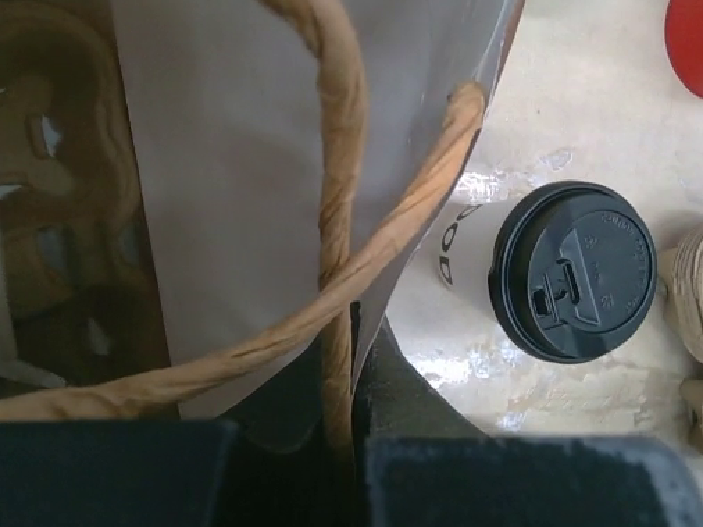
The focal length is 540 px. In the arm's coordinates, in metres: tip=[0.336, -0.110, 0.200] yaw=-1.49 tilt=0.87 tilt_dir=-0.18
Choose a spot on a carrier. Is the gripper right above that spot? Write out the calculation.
Carrier: at (36, 167)
Where the gripper would land: (282, 263)
Offset right in the picture ≈ -0.122 m
Offset up in the picture ≈ 0.051 m
Picture right, in the arm's axes = (cos(yaw), sin(yaw)) = (cos(-1.49), sin(-1.49)) = (0.081, -0.997)
Picture up, in the arm's axes = (-sin(yaw), cos(yaw)) = (0.997, 0.081)
Move = offset right * picture right + offset up * picture up = -0.122 * (0.081, -0.997) + 0.051 * (0.997, 0.081) = (0.041, 0.126) m
Target = tip + move = (0.336, -0.110) + (0.041, 0.126) = (0.377, 0.016) m
Length of the move = sqrt(0.041^2 + 0.126^2) = 0.133 m
Lined up (within 0.02 m)? 0.133 >= 0.02, so no
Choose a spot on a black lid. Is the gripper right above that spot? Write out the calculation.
Black lid: at (571, 271)
Where the gripper would land: (282, 263)
Offset right in the picture ≈ 0.121 m
Offset up in the picture ≈ 0.003 m
Picture right, in the arm's axes = (cos(yaw), sin(yaw)) = (cos(-1.49), sin(-1.49)) = (0.081, -0.997)
Picture up, in the arm's axes = (-sin(yaw), cos(yaw)) = (0.997, 0.081)
Move = offset right * picture right + offset up * picture up = 0.121 * (0.081, -0.997) + 0.003 * (0.997, 0.081) = (0.013, -0.120) m
Target = tip + move = (0.336, -0.110) + (0.013, -0.120) = (0.349, -0.230) m
Length of the move = sqrt(0.013^2 + (-0.120)^2) = 0.121 m
Lined up (within 0.02 m)? 0.121 >= 0.02, so no
